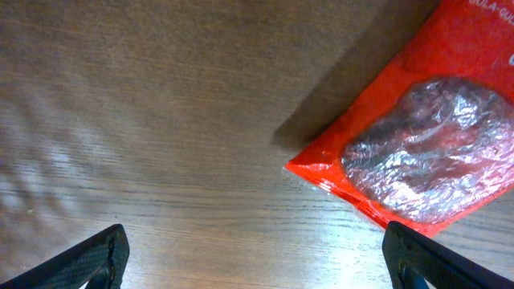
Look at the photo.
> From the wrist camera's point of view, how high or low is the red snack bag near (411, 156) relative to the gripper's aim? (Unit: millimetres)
up: 6 mm
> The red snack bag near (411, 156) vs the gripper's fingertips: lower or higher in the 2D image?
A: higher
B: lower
A: higher
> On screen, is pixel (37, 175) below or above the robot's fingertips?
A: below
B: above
B: above
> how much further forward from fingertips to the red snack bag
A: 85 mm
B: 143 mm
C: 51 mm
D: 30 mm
C: 51 mm
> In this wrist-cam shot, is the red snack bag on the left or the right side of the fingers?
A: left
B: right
B: right
